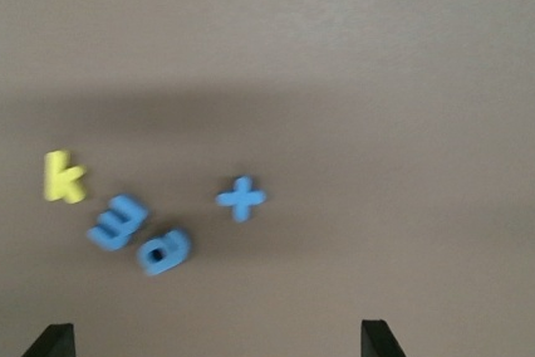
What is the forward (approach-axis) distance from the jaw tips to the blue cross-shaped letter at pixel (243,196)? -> 15.7 centimeters.
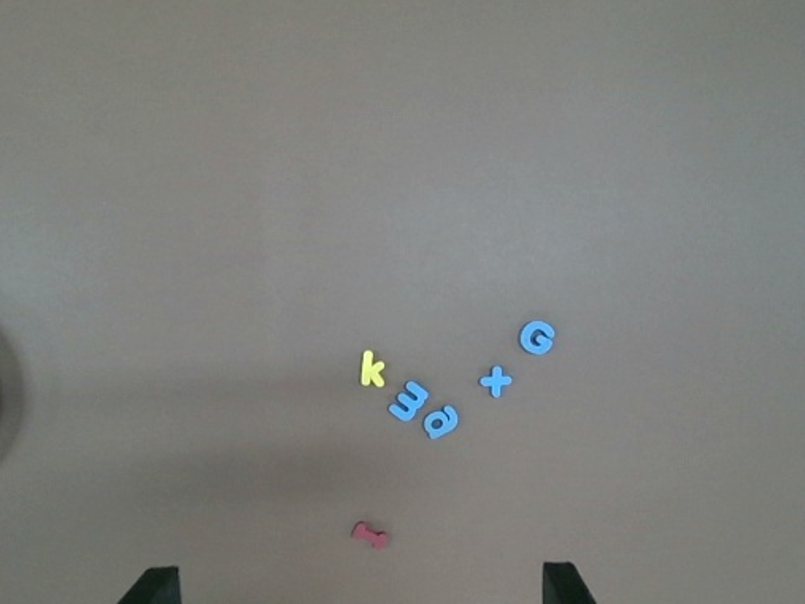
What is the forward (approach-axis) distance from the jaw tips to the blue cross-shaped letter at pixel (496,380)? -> 42.3 centimeters.
